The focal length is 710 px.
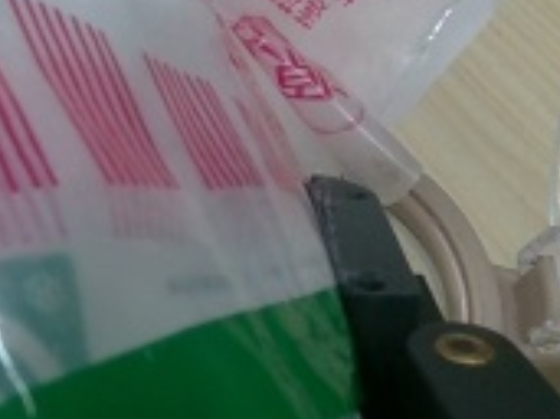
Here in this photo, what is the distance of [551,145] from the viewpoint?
10.88 inches

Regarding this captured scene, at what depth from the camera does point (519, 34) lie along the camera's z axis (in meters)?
0.306

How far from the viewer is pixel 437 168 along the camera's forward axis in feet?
0.875

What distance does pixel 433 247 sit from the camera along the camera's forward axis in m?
0.136

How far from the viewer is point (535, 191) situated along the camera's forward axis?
265 mm

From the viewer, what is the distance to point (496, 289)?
13.8cm

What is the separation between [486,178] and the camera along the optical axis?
0.266 meters
